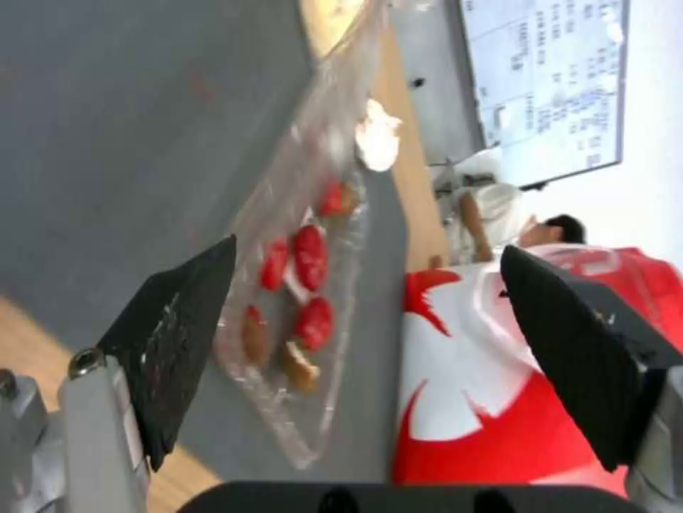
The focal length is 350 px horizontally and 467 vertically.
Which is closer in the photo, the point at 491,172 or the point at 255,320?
the point at 255,320

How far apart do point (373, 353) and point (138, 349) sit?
32.5 cm

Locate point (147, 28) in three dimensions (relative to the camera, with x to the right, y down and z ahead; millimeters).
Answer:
(-96, -87, 171)

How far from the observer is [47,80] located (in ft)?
0.426

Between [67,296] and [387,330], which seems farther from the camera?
[387,330]

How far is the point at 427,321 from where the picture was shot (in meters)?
0.448

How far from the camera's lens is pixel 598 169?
3046mm

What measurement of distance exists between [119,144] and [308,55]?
210 millimetres

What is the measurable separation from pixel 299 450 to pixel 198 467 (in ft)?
0.174

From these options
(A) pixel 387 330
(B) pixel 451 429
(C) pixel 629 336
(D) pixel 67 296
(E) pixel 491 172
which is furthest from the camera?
(E) pixel 491 172

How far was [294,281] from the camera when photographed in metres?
0.244

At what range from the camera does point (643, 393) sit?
2.86 inches

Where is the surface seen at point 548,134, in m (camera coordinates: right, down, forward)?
(1.854, -0.844, 3.079)

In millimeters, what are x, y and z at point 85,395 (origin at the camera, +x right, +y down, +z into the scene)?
(-49, 19, 66)

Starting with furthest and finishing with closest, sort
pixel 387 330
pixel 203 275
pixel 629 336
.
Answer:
pixel 387 330 > pixel 203 275 > pixel 629 336

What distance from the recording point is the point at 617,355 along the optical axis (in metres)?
0.078

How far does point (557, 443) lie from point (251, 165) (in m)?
0.304

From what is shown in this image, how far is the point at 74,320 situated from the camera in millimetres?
129

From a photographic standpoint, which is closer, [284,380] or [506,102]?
[284,380]

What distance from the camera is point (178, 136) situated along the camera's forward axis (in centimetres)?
18.1

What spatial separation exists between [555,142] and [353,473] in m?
3.512

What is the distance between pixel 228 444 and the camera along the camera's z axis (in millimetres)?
188

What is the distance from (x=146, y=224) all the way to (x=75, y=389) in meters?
0.105
